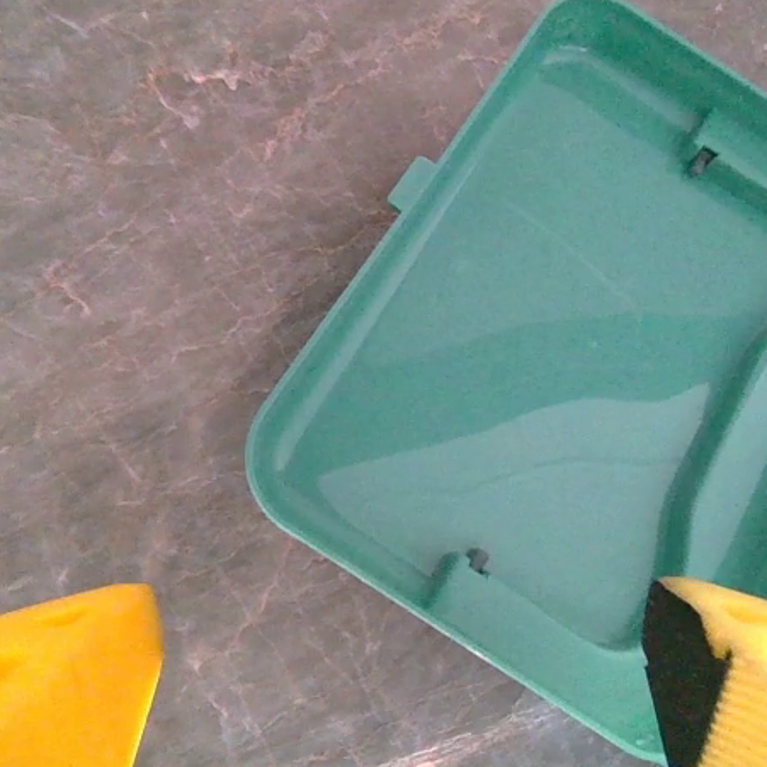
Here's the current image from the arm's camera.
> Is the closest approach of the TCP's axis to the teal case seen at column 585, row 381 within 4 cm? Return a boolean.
False
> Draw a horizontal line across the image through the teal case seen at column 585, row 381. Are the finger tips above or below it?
In the image, the finger tips are below the teal case seen at column 585, row 381.
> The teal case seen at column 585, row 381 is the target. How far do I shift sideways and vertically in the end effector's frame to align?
Aligning the claw with the teal case seen at column 585, row 381 in the tool frame takes 6.5 cm to the right and 3.4 cm down.
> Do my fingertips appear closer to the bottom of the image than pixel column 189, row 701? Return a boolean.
False.
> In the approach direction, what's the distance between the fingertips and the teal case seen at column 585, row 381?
Along where the gripper points, the separation between its tips and the teal case seen at column 585, row 381 is 13.9 cm.
